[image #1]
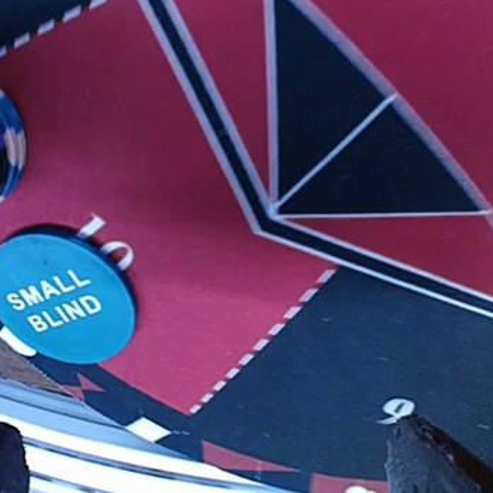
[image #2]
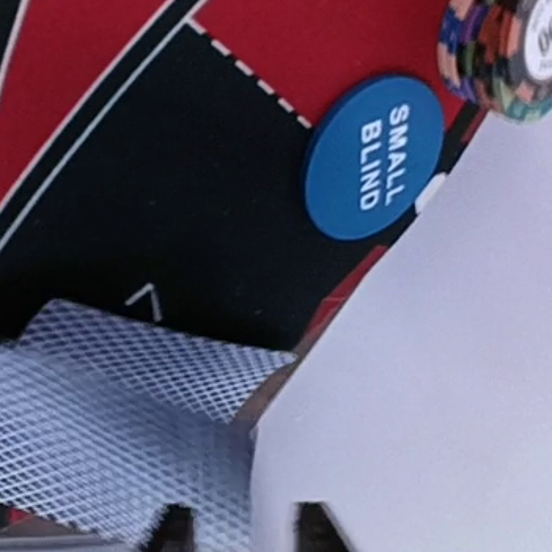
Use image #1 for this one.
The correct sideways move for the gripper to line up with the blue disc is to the left.
